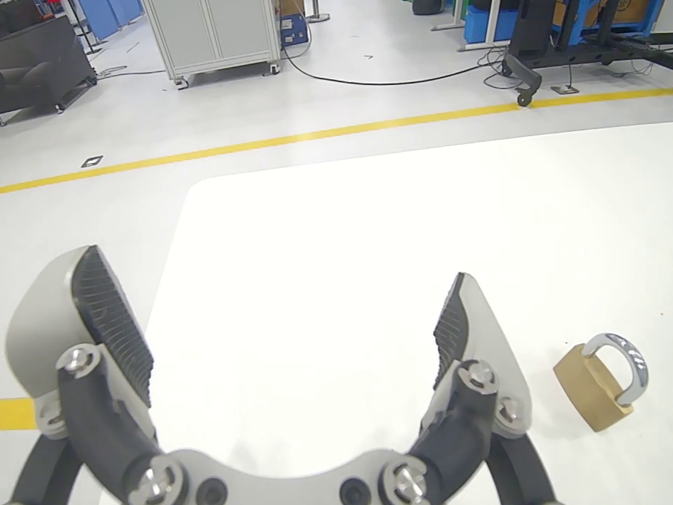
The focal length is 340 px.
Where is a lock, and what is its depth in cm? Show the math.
Location: (600, 385)
Edge pixels: (583, 343), (630, 413)
Size in the image = √((630 - 583)² + (413 - 343)²) = 84 px
Physical size ≈ 4.4 cm
Distance = focal length · physical size / size in the image = 340 · 4.4 / 84 = 17.8 cm
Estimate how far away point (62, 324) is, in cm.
8.5
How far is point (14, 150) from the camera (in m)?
2.412
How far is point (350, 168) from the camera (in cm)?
42.5
